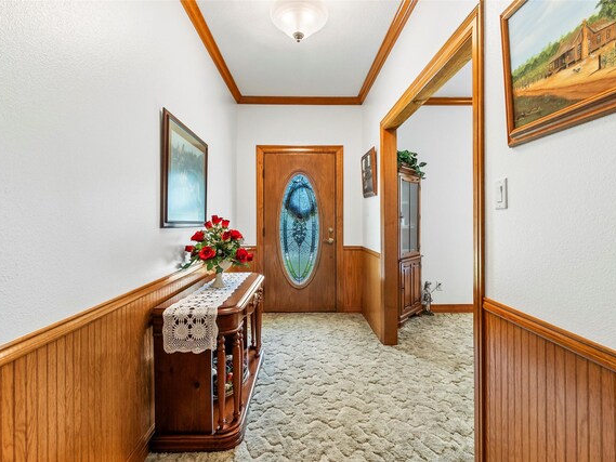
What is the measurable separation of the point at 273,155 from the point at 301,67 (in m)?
1.16

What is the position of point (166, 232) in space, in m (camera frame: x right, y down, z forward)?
(-0.85, 0.01, 1.79)

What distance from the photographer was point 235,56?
287cm

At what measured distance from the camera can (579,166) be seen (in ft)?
2.89

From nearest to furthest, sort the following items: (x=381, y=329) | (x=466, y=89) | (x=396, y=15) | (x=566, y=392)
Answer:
1. (x=566, y=392)
2. (x=396, y=15)
3. (x=381, y=329)
4. (x=466, y=89)

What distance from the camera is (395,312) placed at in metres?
2.92

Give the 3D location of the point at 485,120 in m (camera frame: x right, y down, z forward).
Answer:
(0.75, -0.47, 1.31)

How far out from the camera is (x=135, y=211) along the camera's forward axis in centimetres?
145

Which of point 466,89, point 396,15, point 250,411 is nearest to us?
point 250,411

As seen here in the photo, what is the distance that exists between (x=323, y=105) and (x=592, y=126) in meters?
3.40

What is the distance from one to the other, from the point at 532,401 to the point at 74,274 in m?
1.64

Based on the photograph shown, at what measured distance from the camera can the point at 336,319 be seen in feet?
12.0

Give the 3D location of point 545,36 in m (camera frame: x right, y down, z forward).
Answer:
(0.74, -0.61, 0.97)

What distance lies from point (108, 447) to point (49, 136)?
4.04 feet

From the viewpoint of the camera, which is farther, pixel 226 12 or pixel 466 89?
pixel 466 89

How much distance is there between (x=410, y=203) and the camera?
365 cm

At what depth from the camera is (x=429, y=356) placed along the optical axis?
271cm

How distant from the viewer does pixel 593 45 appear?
32.0 inches

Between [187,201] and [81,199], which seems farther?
[187,201]

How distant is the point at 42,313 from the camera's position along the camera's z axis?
904 mm

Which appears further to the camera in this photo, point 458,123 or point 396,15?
point 458,123

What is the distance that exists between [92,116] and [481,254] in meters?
1.67

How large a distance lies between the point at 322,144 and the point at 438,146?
154 centimetres
